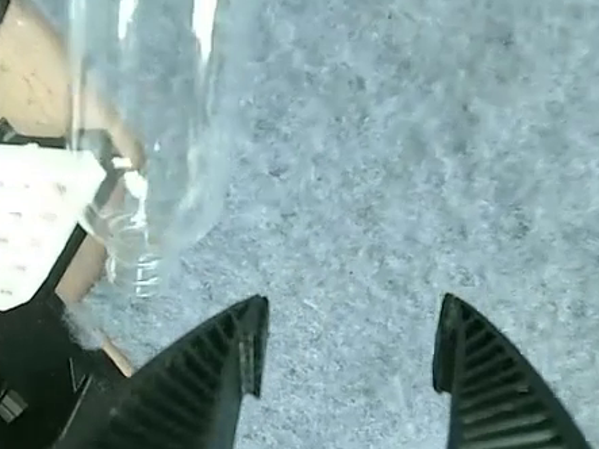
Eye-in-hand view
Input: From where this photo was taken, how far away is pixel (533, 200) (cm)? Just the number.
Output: 18.2
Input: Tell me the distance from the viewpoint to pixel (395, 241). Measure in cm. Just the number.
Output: 19.1
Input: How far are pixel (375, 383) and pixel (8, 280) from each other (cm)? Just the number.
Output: 12.6
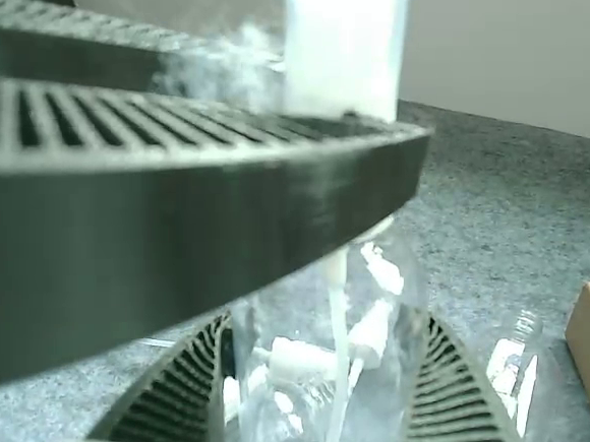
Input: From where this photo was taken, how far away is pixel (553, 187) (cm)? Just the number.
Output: 34.0
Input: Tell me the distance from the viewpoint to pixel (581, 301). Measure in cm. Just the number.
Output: 21.5
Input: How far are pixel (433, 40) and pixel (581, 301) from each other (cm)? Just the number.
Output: 29.4
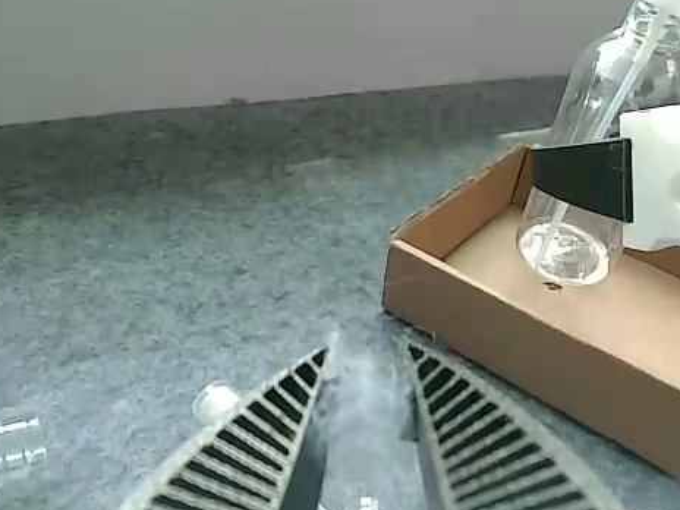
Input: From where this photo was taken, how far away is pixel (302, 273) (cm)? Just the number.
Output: 34.2
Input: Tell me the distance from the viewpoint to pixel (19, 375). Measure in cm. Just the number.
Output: 27.1
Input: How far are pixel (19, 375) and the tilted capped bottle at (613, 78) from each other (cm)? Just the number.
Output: 25.0
